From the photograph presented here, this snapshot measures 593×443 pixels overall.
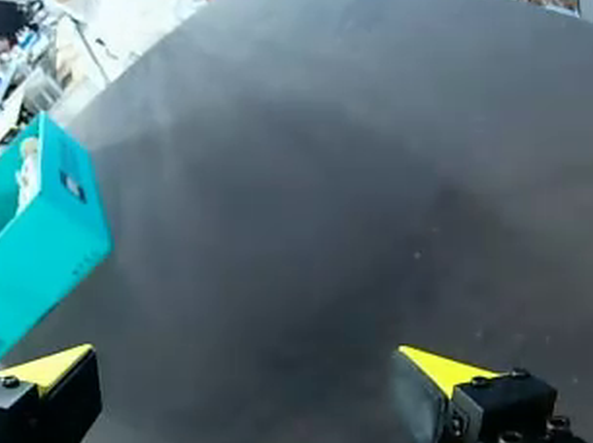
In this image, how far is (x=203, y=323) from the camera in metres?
0.390

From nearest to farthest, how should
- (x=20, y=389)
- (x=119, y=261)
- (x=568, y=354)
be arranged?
(x=20, y=389), (x=568, y=354), (x=119, y=261)

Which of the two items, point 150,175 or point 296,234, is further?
point 150,175

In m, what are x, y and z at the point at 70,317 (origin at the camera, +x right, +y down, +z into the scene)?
(-0.301, 0.135, 0.487)

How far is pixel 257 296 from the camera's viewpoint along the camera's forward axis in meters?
0.382

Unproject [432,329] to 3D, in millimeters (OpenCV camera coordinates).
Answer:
(104, 82, 293)

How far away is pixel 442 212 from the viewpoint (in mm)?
345

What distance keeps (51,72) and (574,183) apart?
11.867ft

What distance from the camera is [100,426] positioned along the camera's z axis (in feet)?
1.191

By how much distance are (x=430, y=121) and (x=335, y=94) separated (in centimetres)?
14.6

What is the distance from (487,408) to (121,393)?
0.409 meters

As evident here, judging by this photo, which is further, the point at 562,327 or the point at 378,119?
the point at 378,119

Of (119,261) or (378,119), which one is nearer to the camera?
(378,119)

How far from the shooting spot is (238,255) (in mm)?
425

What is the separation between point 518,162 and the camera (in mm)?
334

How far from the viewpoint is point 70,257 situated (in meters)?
0.498

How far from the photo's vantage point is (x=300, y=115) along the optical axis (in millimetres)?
513

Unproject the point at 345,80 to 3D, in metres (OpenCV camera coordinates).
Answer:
(0.066, -0.182, 0.514)

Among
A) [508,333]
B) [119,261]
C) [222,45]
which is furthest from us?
[222,45]

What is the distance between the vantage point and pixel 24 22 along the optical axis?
4.494 meters

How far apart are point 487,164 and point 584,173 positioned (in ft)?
0.312

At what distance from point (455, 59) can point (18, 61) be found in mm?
4538

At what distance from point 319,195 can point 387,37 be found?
0.905ft
